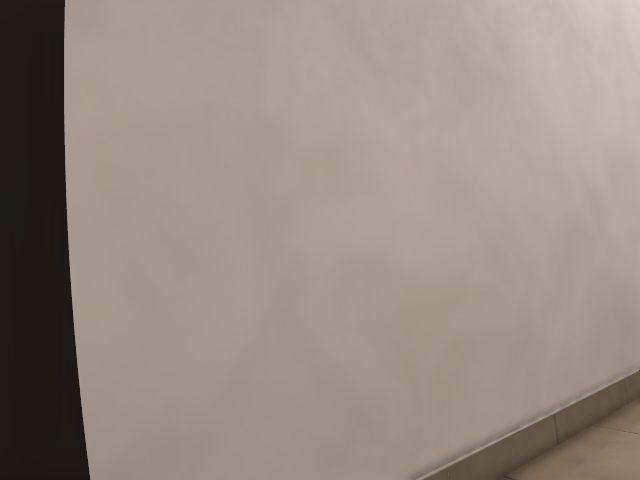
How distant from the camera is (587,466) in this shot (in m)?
1.054

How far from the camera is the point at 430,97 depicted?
1078 mm

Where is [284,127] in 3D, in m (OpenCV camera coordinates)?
(-0.061, -0.193, 0.834)

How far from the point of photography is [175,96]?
724 mm

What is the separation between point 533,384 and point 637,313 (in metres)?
0.646

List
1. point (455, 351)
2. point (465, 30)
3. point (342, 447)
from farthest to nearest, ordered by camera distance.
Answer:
1. point (465, 30)
2. point (455, 351)
3. point (342, 447)

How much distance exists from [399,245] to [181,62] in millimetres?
514

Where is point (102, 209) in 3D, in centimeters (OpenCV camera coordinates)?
(-28.8, -4.0, 64.4)

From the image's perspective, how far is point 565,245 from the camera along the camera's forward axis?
4.415 ft

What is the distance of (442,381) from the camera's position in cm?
98.6

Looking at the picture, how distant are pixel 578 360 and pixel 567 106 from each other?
74.0 centimetres

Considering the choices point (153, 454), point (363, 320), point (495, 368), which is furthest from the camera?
point (495, 368)

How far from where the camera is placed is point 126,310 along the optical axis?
645mm

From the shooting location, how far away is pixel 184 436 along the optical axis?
26.35 inches

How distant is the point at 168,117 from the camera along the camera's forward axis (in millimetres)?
714

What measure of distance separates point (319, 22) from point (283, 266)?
46.9 centimetres

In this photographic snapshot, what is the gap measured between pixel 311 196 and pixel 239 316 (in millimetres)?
246

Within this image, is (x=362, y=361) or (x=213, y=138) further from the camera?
(x=362, y=361)

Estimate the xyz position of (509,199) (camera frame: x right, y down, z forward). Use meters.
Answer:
(0.472, -0.101, 1.212)

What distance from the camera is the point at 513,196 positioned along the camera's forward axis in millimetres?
1224

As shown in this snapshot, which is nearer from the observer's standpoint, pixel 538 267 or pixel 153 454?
pixel 153 454

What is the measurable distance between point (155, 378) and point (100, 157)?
0.305 m

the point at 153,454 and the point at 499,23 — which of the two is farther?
the point at 499,23
